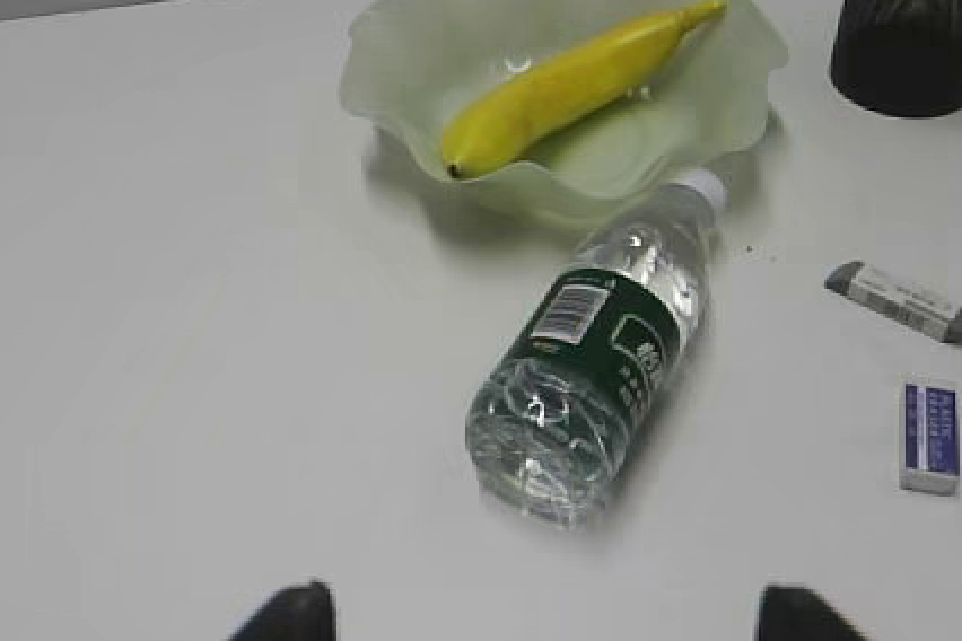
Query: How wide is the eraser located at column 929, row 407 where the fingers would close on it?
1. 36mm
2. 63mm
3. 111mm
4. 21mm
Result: 4.
